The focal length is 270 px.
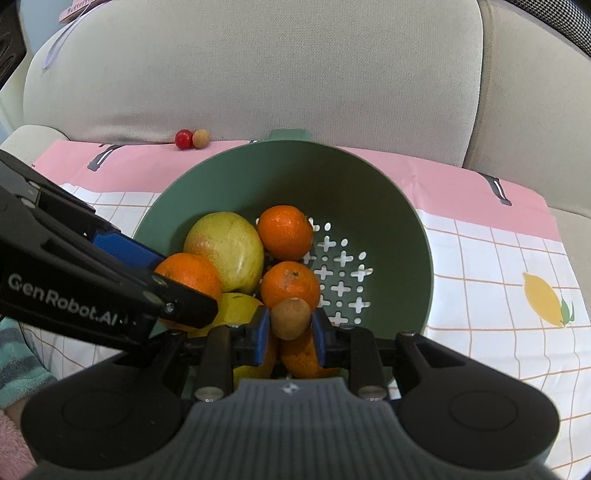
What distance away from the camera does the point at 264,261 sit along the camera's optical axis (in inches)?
8.22

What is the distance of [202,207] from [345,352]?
0.517 feet

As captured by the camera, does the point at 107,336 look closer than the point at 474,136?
Yes

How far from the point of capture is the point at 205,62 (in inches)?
11.40

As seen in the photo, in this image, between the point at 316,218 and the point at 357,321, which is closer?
the point at 357,321

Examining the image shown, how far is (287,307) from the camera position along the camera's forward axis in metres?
0.137

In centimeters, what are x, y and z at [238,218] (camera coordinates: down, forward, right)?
(-2.1, 19.7, -4.3)

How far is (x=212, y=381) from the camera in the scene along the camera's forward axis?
0.061 m

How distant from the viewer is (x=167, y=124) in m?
0.350

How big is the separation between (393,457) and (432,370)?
1.28 inches

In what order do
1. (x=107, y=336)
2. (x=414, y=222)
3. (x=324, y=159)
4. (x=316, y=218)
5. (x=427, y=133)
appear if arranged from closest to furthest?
1. (x=107, y=336)
2. (x=414, y=222)
3. (x=324, y=159)
4. (x=316, y=218)
5. (x=427, y=133)

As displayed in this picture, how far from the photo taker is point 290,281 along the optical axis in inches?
6.90

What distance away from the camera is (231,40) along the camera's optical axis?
0.885 ft

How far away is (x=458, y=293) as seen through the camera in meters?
0.207

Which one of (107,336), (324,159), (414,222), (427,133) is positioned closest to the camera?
(107,336)

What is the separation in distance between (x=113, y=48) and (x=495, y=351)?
61.8 cm

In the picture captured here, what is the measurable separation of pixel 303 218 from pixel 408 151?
216mm

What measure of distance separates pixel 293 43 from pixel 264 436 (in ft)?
1.182

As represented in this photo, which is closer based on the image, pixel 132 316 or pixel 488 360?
pixel 132 316

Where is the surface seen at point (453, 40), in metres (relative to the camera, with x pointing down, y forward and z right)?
(-0.257, 0.225, 0.193)

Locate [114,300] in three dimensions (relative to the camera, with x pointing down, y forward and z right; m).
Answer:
(0.015, 0.064, -0.052)

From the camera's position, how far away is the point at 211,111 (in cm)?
33.2

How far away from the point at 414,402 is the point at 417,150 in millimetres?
346
